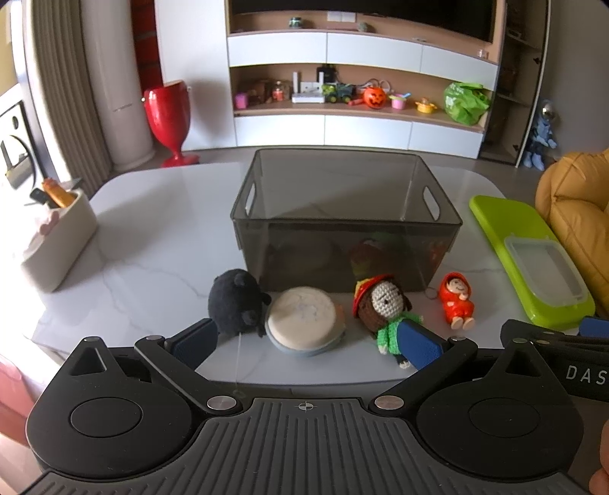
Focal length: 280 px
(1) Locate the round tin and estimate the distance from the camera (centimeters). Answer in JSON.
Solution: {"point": [302, 322], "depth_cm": 36.3}
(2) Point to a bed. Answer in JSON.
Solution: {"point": null}
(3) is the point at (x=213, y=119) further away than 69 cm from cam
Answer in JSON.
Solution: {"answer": true}
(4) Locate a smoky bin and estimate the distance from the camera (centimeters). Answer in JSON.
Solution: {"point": [342, 225], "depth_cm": 34.7}
